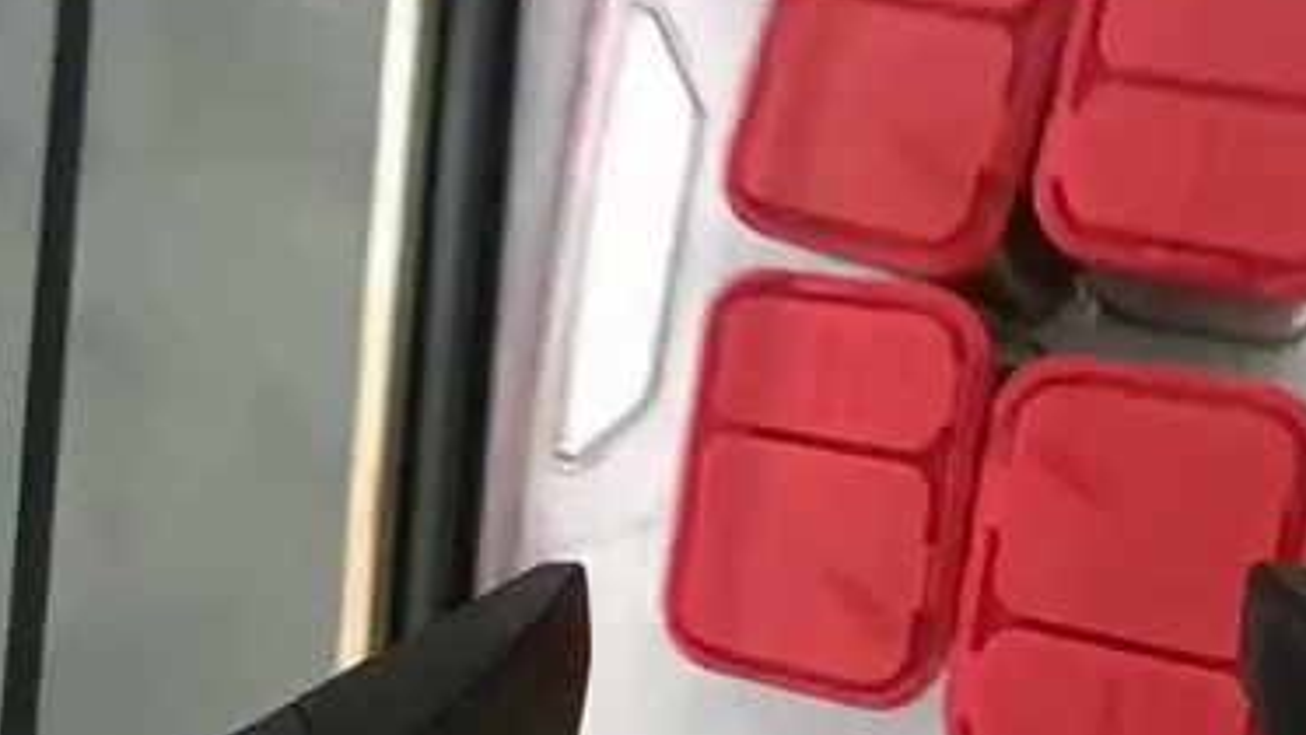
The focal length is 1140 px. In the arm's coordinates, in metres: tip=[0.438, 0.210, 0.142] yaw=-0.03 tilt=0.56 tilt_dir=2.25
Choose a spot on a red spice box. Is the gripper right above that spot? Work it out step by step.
Red spice box: at (1153, 481)
Where the gripper would land: (1049, 579)
Gap right in the picture ≈ 0.015 m
Gap up in the picture ≈ 0.013 m
Picture right, in the arm's axes = (cos(yaw), sin(yaw)) = (cos(-0.03), sin(-0.03)) = (1.000, -0.030)
Picture up, in the arm's axes = (-sin(yaw), cos(yaw)) = (0.030, 1.000)
Move = gap right × picture right + gap up × picture up = 0.015 × (1.000, -0.030) + 0.013 × (0.030, 1.000) = (0.015, 0.013) m
Goal = tip + move = (0.438, 0.210) + (0.015, 0.013) = (0.453, 0.223) m
Length of the move = √(0.015² + 0.013²) = 0.01985 m
Lined up (within 0.02 m)? 0.01985 < 0.02, so yes
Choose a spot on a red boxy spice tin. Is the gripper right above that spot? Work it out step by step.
Red boxy spice tin: at (842, 362)
Where the gripper would land: (1049, 579)
Gap right in the picture ≈ -0.031 m
Gap up in the picture ≈ 0.032 m
Picture right, in the arm's axes = (cos(yaw), sin(yaw)) = (cos(-0.03), sin(-0.03)) = (1.000, -0.030)
Picture up, in the arm's axes = (-sin(yaw), cos(yaw)) = (0.030, 1.000)
Move = gap right × picture right + gap up × picture up = -0.031 × (1.000, -0.030) + 0.032 × (0.030, 1.000) = (-0.030, 0.033) m
Goal = tip + move = (0.438, 0.210) + (-0.030, 0.033) = (0.408, 0.243) m
Length of the move = √((-0.030)² + 0.033²) = 0.045 m
Lined up (within 0.02 m)? 0.045 ≥ 0.02, so no
